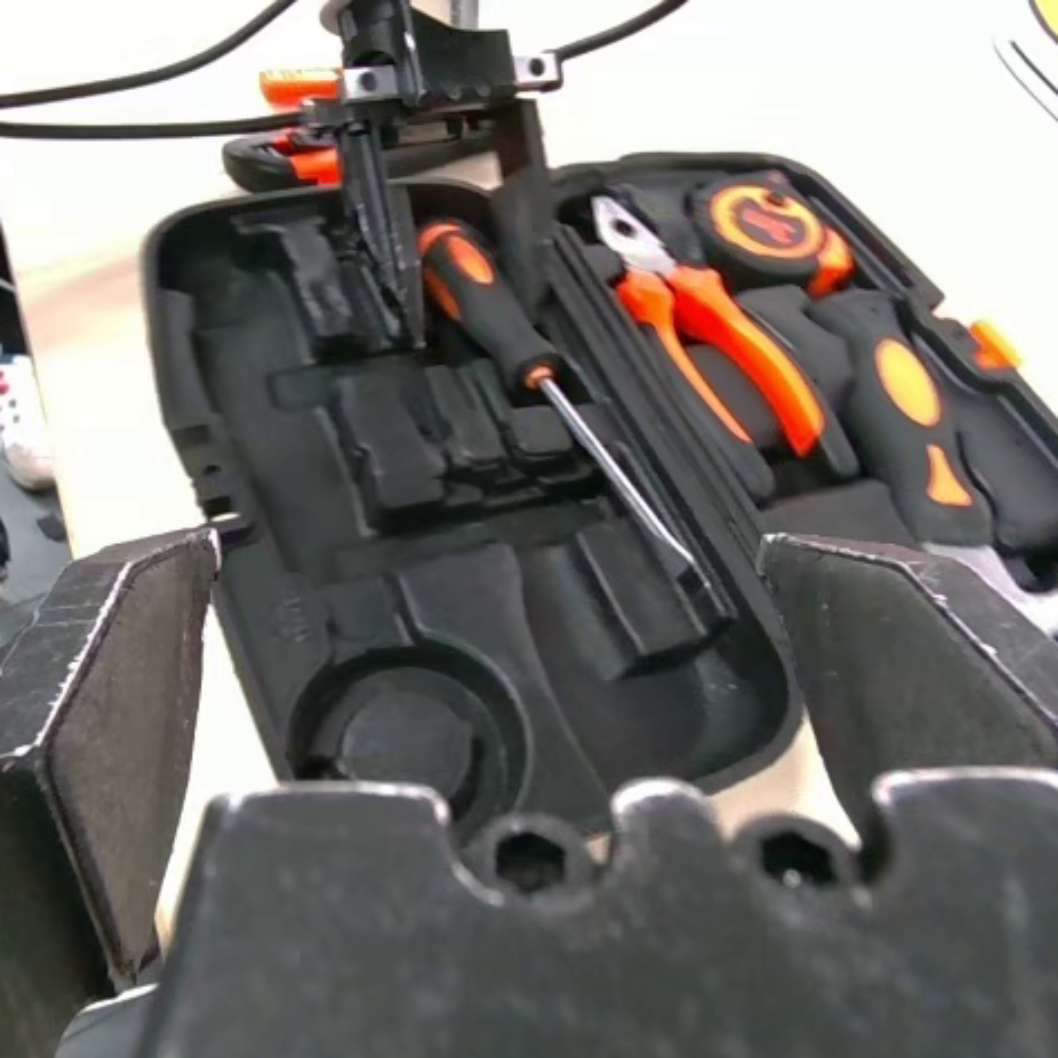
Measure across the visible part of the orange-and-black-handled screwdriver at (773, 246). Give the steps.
True span ≈ 6.4 cm
Edge pixels: (715, 184), (820, 297)
Apparent span = √((820 − 715)² + (297 − 184)²) = 154 px
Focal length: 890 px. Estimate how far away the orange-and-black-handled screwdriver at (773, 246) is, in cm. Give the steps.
Distance = focal length × true span / apparent span = 890 × 6.4 / 154 = 37.0 cm
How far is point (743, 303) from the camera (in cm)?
32.6
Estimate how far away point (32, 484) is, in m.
1.075
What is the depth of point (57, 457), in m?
0.278
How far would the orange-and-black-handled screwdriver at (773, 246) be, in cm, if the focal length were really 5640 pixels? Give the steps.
Distance = focal length × true span / apparent span = 5640 × 6.4 / 154 = 234.4 cm
